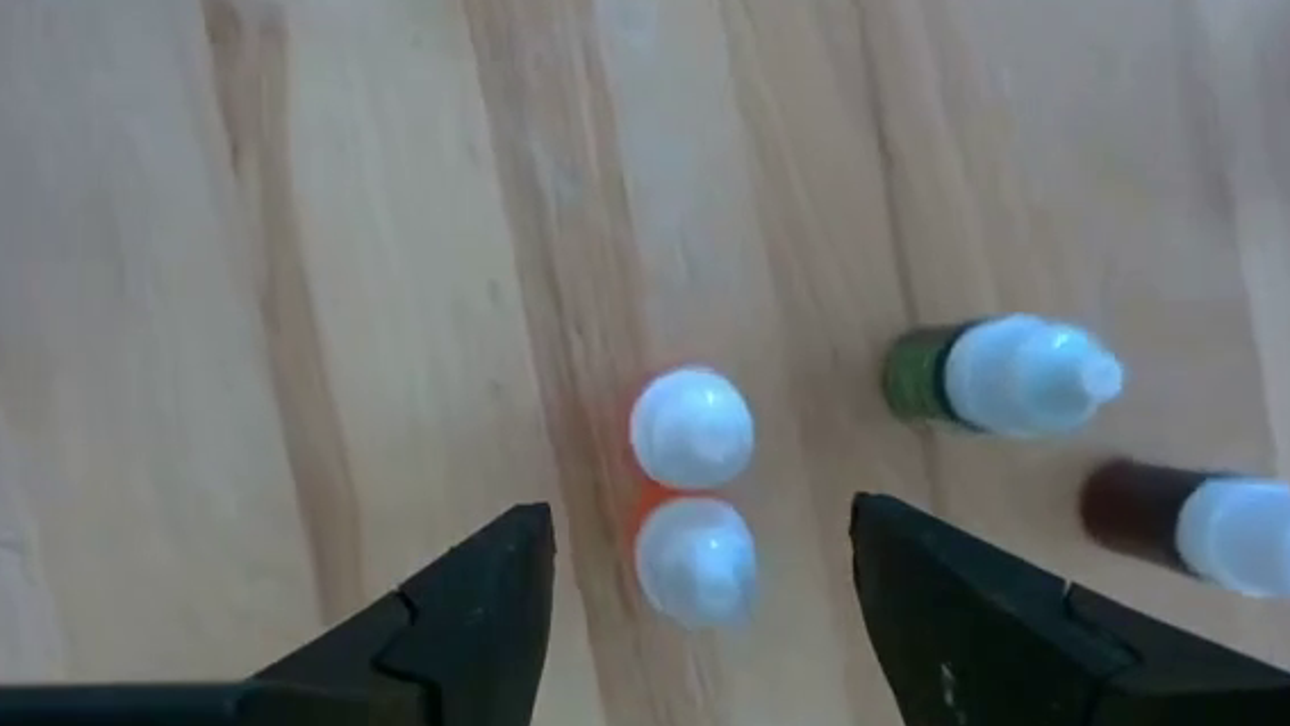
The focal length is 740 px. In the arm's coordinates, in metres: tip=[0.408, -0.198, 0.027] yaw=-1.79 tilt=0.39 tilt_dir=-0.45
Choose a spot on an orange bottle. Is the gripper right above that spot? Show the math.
Orange bottle: pixel (690, 433)
Spot straight below the gripper: (697, 518)
Error right in the image ≈ -0.003 m
Error up in the image ≈ 0.014 m
Image right, in the arm's axes = (cos(yaw), sin(yaw)) = (cos(-1.79), sin(-1.79)) = (-0.217, -0.976)
Image up, in the arm's axes = (-sin(yaw), cos(yaw)) = (0.976, -0.217)
Move = error right · image right + error up · image up = -0.003 · (-0.217, -0.976) + 0.014 · (0.976, -0.217) = (0.014, 0.000) m
Goal = tip + move = (0.408, -0.198) + (0.014, 0.000) = (0.422, -0.198) m
Length of the move = √(0.014² + 0.000²) = 0.014 m
Lined up (within 0.02 m)? 0.014 < 0.02, so yes
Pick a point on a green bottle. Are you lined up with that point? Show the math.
Green bottle: pixel (965, 378)
Spot straight below the gripper: (697, 518)
Error right in the image ≈ 0.039 m
Error up in the image ≈ 0.021 m
Image right, in the arm's axes = (cos(yaw), sin(yaw)) = (cos(-1.79), sin(-1.79)) = (-0.217, -0.976)
Image up, in the arm's axes = (-sin(yaw), cos(yaw)) = (0.976, -0.217)
Move = error right · image right + error up · image up = 0.039 · (-0.217, -0.976) + 0.021 · (0.976, -0.217) = (0.012, -0.043) m
Goal = tip + move = (0.408, -0.198) + (0.012, -0.043) = (0.420, -0.241) m
Length of the move = √(0.012² + (-0.043)²) = 0.045 m
Lined up (within 0.02 m)? 0.045 ≥ 0.02, so no
